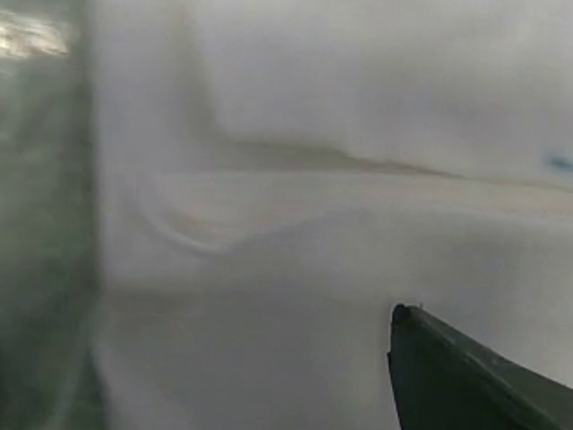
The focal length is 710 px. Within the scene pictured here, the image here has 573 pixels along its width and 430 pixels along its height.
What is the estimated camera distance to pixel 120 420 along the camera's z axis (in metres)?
0.159

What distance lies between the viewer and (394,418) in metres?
0.169

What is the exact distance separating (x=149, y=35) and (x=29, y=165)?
0.037 metres

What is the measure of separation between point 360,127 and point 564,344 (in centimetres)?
7.3

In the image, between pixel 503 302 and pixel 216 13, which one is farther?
pixel 503 302

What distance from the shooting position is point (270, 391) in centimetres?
16.2

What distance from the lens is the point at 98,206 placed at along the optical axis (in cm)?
15.0

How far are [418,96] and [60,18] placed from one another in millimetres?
79

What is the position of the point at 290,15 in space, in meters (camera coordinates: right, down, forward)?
(0.000, -0.043, 0.153)

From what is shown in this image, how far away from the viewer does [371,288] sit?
0.163 m

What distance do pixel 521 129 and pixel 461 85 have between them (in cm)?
1.7

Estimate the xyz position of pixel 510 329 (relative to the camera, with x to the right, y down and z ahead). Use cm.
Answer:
(5.3, 2.7, 17.3)

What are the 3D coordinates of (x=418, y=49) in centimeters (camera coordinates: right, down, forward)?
(2.9, -3.7, 16.1)

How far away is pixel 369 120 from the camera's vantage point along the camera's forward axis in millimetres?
159

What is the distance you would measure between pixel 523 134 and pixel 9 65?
11.4 centimetres

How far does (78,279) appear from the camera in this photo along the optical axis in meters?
0.152

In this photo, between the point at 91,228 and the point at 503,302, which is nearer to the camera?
the point at 91,228

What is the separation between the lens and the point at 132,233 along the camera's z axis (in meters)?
0.152

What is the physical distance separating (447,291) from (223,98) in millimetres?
68

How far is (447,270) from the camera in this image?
0.548ft
